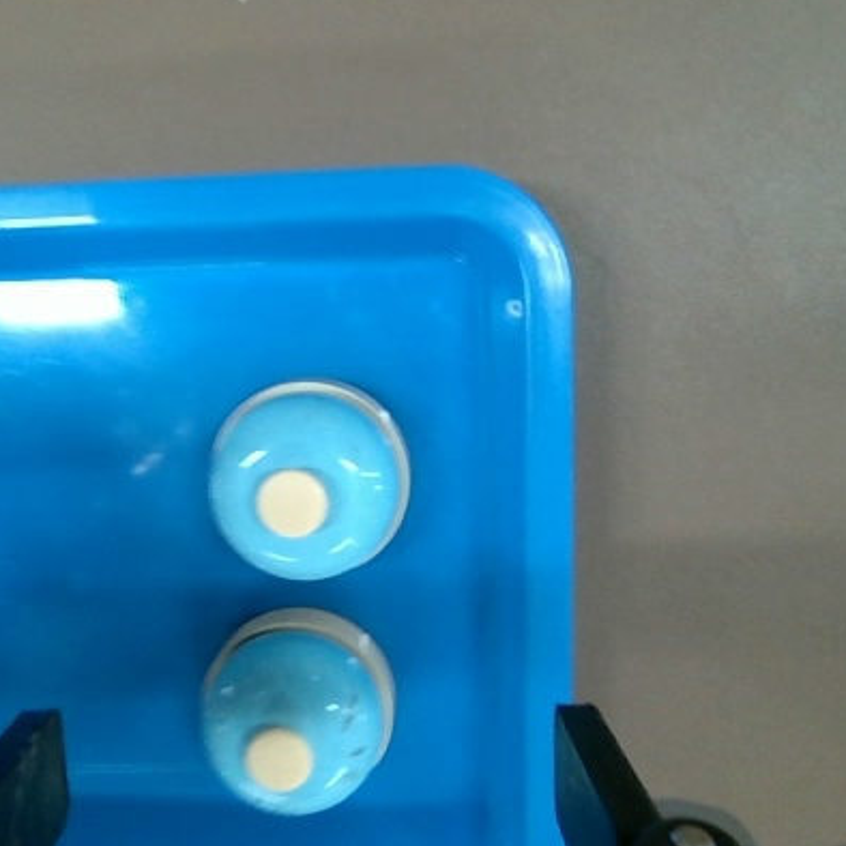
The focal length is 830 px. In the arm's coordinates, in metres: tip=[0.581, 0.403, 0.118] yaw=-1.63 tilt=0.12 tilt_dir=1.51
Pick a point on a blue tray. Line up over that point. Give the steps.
Blue tray: pixel (46, 351)
Spot straight below the gripper: (371, 553)
Error right in the picture ≈ -0.110 m
Error up in the picture ≈ 0.071 m
Picture right, in the arm's axes = (cos(yaw), sin(yaw)) = (cos(-1.63), sin(-1.63)) = (-0.059, -0.998)
Picture up, in the arm's axes = (-sin(yaw), cos(yaw)) = (0.998, -0.059)
Move = error right * picture right + error up * picture up = -0.110 * (-0.059, -0.998) + 0.071 * (0.998, -0.059) = (0.077, 0.106) m
New position = tip + move = (0.581, 0.403) + (0.077, 0.106) = (0.658, 0.509) m
Length of the move = sqrt(0.077^2 + 0.106^2) = 0.131 m
Lined up already (within 0.02 m)? 0.131 >= 0.02, so no
